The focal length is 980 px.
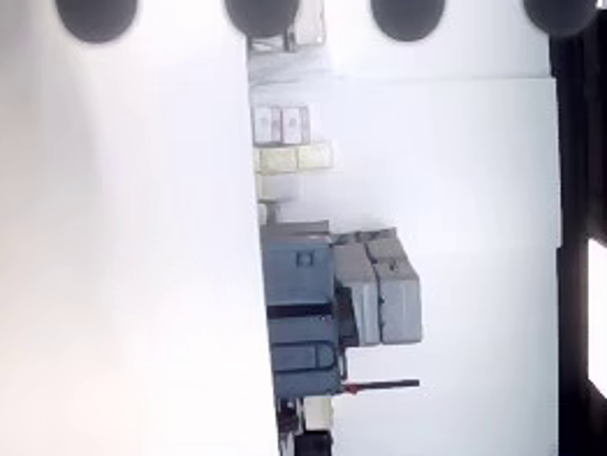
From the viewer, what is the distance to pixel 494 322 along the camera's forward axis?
13.372ft

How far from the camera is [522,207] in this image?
13.011 feet

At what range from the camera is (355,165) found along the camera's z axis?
13.018 feet

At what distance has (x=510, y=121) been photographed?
3.887 metres

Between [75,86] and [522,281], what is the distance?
3974mm

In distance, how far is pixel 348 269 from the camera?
3692mm

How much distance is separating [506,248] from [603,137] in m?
0.620

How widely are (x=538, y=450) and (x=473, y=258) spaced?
980 millimetres

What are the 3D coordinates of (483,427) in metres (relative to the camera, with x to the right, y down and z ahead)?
(0.791, 0.882, 4.209)

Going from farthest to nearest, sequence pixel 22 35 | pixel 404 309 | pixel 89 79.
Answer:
pixel 404 309 → pixel 89 79 → pixel 22 35

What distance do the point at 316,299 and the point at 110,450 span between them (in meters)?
3.336

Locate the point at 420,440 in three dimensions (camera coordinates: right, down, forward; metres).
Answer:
(0.513, 0.944, 4.229)

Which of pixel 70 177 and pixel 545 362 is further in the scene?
pixel 545 362

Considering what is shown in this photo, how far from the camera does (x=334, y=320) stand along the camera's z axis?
11.494ft

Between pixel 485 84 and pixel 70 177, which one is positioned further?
pixel 485 84

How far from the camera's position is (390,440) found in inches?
166.55

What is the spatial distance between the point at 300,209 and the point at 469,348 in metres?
0.934

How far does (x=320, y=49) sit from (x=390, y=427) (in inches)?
65.25

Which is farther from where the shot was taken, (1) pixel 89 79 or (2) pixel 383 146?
(2) pixel 383 146

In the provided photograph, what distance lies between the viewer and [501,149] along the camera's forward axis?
391.8cm

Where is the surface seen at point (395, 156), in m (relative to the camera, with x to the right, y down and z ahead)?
(0.370, -0.294, 3.955)

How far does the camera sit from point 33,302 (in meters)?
0.145

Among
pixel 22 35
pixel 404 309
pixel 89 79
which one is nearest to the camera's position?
pixel 22 35
